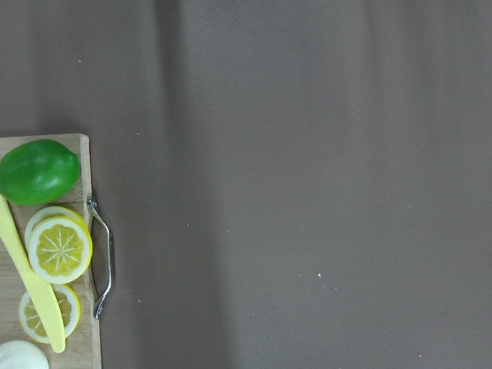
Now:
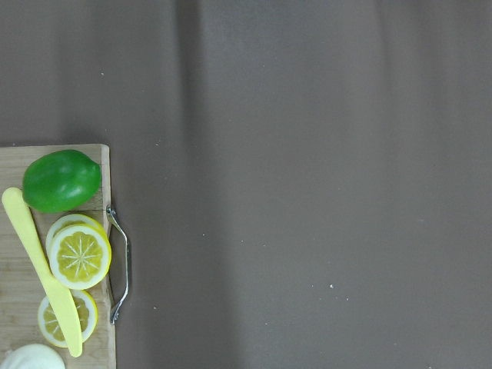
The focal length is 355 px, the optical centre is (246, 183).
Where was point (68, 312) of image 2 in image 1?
[49, 307]
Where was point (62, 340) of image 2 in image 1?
[44, 335]
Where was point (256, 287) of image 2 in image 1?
[243, 278]
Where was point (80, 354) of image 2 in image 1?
[63, 349]
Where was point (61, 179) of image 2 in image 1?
[36, 170]
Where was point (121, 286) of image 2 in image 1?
[104, 280]
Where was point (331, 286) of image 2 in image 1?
[319, 275]
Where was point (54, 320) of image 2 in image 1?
[36, 315]
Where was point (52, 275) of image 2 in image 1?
[32, 269]
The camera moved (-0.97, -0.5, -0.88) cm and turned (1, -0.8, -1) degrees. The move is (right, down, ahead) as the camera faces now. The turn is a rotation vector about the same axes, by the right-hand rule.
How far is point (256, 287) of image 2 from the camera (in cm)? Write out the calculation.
Match in image 1: (243, 278)
Lens distortion: small
Without the rotation = (243, 278) rotated by (-1, 0.8, 1) degrees = (246, 285)
Shift in x = 246 - 256 = -10 px
Pixels from centre = 246 - 246 = 0 px
Depth = (focal length * move right - pixels from centre * move ahead) / shift = (355 * (-0.97) - 0 * (-0.88)) / (-10) = (-344.35 - 0) / (-10) = -344.35 / (-10) = 34.4 cm
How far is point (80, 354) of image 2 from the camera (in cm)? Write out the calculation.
Match in image 1: (63, 349)
Lens distortion: small
Without the rotation = (63, 349) rotated by (-1, 0.8, 1) degrees = (65, 352)
Shift in x = 65 - 80 = -15 px
Pixels from centre = 65 - 246 = -181 px
Depth = (focal length * move right - pixels from centre * move ahead) / shift = (355 * (-0.97) - (-181) * (-0.88)) / (-15) = (-344.35 - 159.28) / (-15) = -503.63 / (-15) = 33.6 cm
